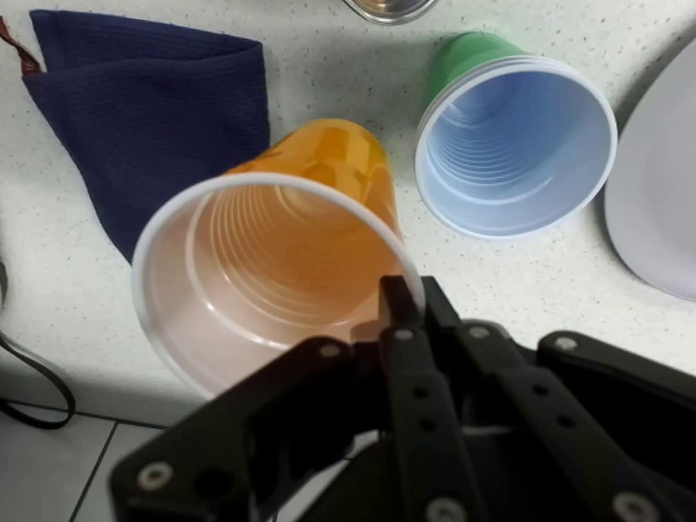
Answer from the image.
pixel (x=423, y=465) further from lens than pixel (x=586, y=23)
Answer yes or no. no
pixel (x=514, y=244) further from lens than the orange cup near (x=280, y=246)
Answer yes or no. yes
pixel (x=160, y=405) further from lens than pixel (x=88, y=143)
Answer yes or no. yes
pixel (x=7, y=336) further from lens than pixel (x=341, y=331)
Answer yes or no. yes
